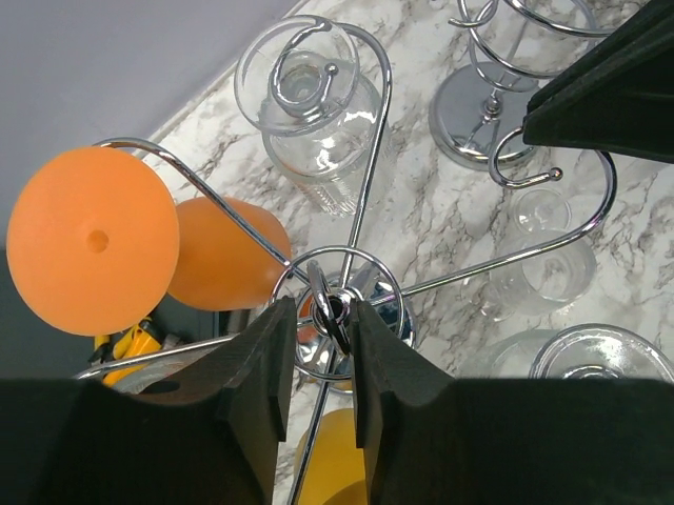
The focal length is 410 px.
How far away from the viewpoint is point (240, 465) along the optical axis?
2.81 inches

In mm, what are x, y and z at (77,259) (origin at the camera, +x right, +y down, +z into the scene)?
(-107, 1, 167)

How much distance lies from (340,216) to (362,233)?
0.035 meters

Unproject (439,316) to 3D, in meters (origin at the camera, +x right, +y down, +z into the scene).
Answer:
(0.117, 0.069, 0.485)

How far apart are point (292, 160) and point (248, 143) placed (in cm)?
36.2

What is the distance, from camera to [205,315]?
45.6 cm

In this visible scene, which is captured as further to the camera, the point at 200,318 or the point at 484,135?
the point at 484,135

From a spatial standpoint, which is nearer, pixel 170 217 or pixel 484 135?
pixel 170 217

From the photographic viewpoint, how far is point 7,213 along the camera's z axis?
1.572 ft

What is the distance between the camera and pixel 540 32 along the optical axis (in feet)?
1.826

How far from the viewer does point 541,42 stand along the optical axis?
0.553m

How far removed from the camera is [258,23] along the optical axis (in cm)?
56.9

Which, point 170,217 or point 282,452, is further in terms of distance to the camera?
point 282,452

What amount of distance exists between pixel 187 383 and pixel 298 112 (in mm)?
134

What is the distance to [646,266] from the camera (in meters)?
0.484

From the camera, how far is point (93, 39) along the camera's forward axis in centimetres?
41.6

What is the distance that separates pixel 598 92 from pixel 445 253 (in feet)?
1.178
